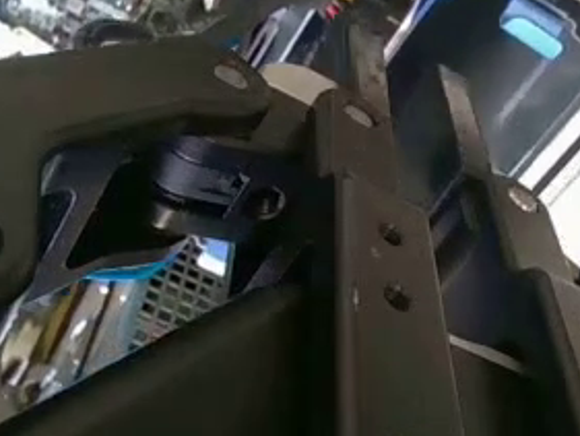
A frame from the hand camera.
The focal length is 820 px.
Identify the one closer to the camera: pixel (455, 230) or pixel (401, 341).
pixel (401, 341)
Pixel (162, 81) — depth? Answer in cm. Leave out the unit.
10.2
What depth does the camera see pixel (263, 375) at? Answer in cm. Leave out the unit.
8.1
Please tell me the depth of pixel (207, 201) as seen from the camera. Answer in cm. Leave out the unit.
11.0
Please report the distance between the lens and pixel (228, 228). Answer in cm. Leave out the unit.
11.2
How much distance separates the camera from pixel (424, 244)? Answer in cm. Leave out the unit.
9.6
